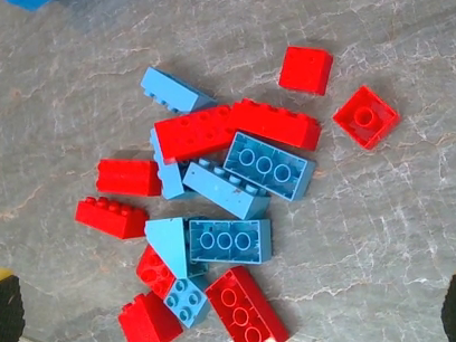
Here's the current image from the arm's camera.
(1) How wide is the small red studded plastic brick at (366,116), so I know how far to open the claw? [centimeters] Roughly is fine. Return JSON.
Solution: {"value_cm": 3}
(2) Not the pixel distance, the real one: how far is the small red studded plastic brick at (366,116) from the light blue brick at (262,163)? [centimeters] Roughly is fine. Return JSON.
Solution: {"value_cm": 9}
